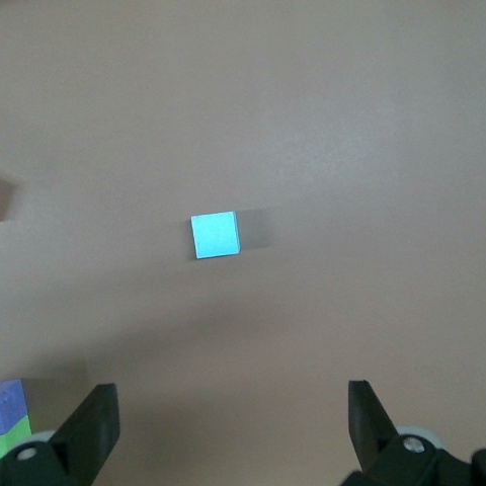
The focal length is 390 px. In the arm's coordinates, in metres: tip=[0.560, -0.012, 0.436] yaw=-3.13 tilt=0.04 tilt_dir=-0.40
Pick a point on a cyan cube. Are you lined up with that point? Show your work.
Cyan cube: at (216, 238)
Where the gripper would land: (261, 254)
Gap right in the image ≈ -0.060 m
Gap up in the image ≈ 0.031 m
Image right, in the arm's axes = (cos(yaw), sin(yaw)) = (cos(-3.13), sin(-3.13)) = (-1.000, -0.012)
Image up, in the arm's axes = (-sin(yaw), cos(yaw)) = (0.012, -1.000)
Move = gap right × image right + gap up × image up = -0.060 × (-1.000, -0.012) + 0.031 × (0.012, -1.000) = (0.060, -0.030) m
New position = tip + move = (0.560, -0.012) + (0.060, -0.030) = (0.620, -0.042) m
Length of the move = √(0.060² + (-0.030)²) = 0.067 m
Lined up (within 0.02 m)? 0.067 ≥ 0.02, so no
